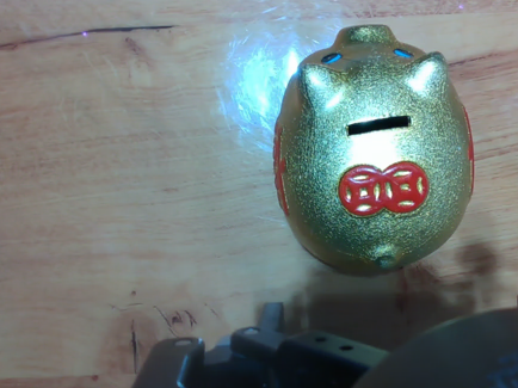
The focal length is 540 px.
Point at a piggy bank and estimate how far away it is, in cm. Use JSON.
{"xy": [374, 148], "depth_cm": 30.5}
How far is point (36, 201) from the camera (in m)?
0.43
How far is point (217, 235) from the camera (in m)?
0.43
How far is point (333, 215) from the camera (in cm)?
31.5
